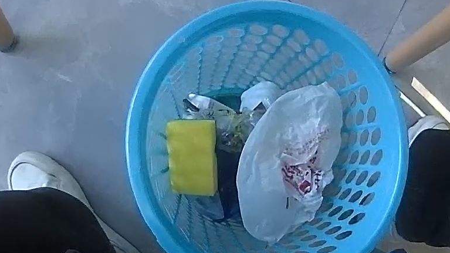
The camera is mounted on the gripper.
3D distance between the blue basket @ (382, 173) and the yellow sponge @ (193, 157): 0.209 m
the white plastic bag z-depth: 0.374 m
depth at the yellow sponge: 0.411 m
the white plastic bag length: 0.176 m
